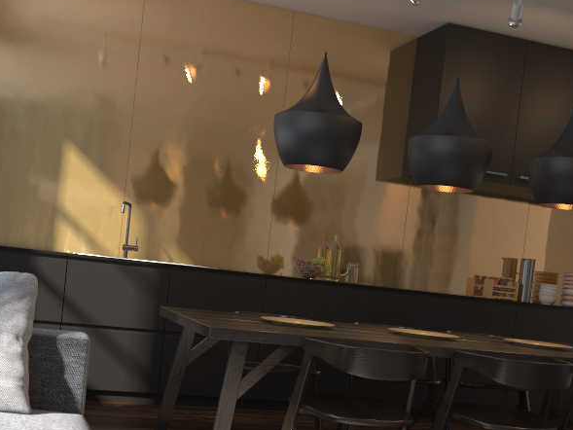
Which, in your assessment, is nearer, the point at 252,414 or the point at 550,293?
the point at 252,414

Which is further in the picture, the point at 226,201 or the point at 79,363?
the point at 226,201

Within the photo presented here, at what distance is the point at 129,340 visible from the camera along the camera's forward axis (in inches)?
207

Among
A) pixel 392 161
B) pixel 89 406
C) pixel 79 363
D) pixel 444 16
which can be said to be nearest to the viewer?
pixel 79 363

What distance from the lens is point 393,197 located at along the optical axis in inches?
260

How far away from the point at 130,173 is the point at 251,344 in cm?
148

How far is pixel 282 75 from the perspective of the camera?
636 cm

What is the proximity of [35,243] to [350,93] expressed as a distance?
2.53 m

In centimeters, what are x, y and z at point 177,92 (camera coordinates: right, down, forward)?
(-76, -84, 610)

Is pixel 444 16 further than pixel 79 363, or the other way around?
pixel 444 16

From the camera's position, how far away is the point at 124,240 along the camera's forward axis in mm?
5954

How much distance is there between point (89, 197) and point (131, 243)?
42 centimetres

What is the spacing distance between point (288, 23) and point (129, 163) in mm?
1541

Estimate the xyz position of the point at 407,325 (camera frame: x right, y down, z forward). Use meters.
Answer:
(0.83, 0.75, 5.85)

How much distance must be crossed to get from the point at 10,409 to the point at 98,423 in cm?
219

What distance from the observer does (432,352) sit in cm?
361

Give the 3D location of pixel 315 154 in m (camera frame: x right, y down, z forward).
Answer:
(0.13, -0.27, 3.91)

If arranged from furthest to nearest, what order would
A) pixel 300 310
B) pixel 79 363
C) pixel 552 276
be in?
pixel 552 276
pixel 300 310
pixel 79 363

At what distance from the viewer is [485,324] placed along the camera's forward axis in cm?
605

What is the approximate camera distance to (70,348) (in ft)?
8.80

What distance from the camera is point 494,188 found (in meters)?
6.90

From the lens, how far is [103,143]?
19.5 feet

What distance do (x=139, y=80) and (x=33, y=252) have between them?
1.55m
